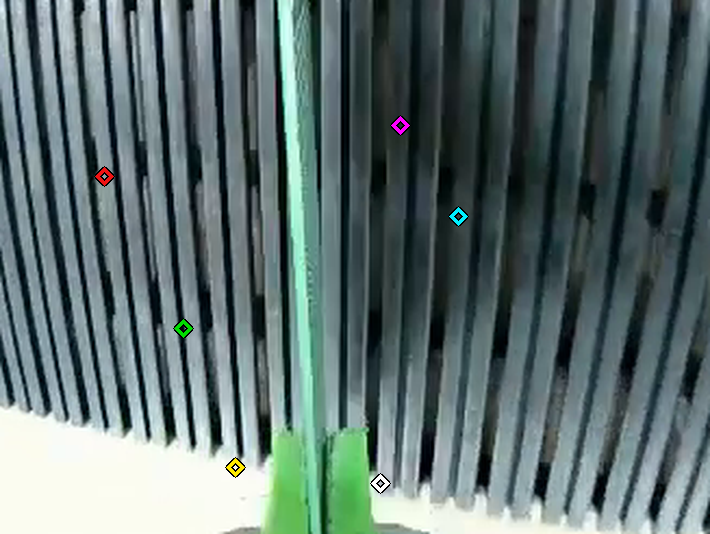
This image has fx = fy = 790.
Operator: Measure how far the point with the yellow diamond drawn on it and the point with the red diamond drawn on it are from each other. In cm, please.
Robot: About 9.9 cm apart.
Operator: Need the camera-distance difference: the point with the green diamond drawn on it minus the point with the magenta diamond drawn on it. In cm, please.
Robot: Roughly 4.4 cm farther from the camera.
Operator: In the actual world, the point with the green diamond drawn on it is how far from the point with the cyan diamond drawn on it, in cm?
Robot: Straight line: 8.9 cm.
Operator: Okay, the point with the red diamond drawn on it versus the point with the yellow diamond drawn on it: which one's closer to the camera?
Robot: The point with the red diamond drawn on it is closer to the camera.
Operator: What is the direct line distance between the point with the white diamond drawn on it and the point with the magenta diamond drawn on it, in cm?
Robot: Estimated: 10.6 cm.
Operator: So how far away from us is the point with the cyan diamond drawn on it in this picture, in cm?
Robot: The depth is 18.4 cm.
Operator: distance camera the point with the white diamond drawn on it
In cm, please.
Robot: Somewhere near 22.4 cm.
